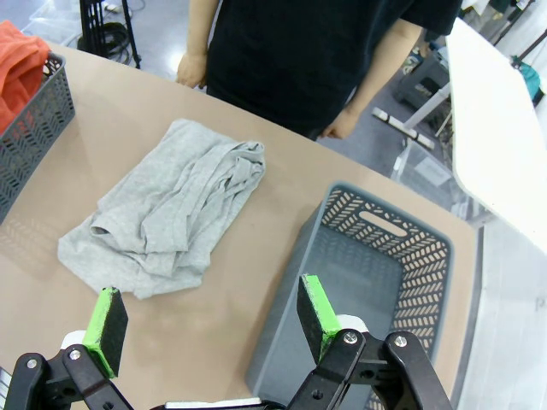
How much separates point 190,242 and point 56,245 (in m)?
0.217

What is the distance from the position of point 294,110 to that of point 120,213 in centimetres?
43.9

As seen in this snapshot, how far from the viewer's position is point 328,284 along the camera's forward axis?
1.564ft

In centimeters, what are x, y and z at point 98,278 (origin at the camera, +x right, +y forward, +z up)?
(-24.3, 38.2, -9.2)

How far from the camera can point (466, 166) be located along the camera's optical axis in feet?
2.301

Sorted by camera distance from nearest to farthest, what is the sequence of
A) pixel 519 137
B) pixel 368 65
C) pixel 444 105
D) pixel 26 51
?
pixel 26 51, pixel 368 65, pixel 519 137, pixel 444 105

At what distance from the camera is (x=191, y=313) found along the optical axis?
0.417 m

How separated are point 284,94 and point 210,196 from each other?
31.3 cm

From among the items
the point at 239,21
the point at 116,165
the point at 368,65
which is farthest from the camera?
the point at 368,65

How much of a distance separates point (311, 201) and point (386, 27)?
353mm

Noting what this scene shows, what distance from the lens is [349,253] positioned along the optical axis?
0.505 metres

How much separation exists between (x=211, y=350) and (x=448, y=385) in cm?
44.3

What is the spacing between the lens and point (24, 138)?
1.177ft

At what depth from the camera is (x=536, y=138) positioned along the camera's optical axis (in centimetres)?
96.1

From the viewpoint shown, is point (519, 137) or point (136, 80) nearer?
point (136, 80)

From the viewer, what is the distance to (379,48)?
55.5cm

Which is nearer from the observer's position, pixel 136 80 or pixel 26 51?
pixel 26 51

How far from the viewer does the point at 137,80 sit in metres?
0.534

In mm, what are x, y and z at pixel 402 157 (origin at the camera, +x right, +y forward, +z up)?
(754, 1691, 322)

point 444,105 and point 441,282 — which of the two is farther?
point 444,105

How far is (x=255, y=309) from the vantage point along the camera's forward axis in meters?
0.441

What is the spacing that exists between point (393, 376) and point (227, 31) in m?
0.639

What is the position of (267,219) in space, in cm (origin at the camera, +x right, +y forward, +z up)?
(-0.7, 49.7, -1.0)
